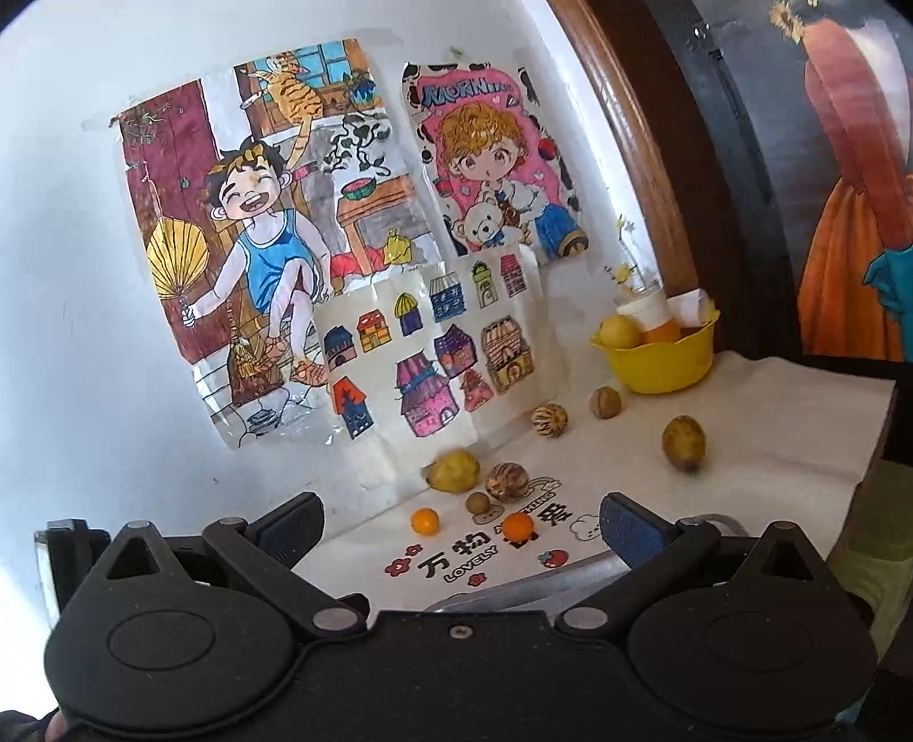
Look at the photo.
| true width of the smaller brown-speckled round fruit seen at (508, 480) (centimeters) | 5 |
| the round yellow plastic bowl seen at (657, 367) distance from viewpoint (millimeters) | 562 |
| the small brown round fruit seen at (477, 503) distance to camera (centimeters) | 51 |
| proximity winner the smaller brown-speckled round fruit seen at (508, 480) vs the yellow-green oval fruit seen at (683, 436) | yellow-green oval fruit |
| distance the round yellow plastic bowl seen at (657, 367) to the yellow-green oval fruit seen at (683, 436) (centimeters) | 17 |
